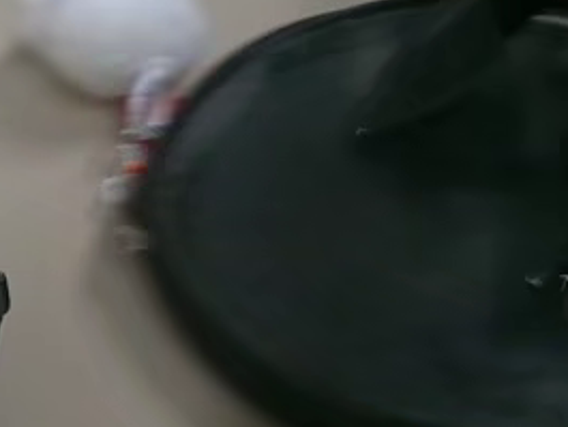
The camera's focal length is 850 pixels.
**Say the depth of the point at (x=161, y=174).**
0.226 m.

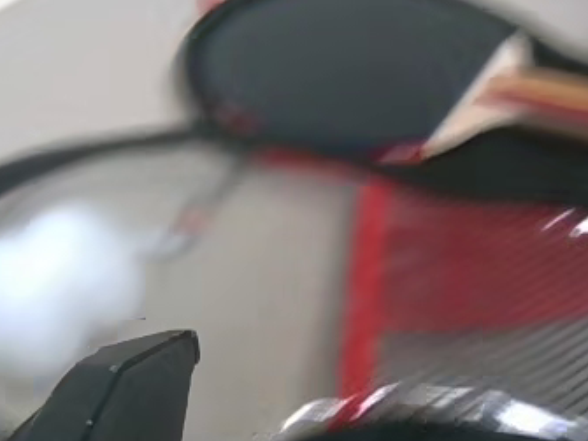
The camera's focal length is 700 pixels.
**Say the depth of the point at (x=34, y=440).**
0.067 m.

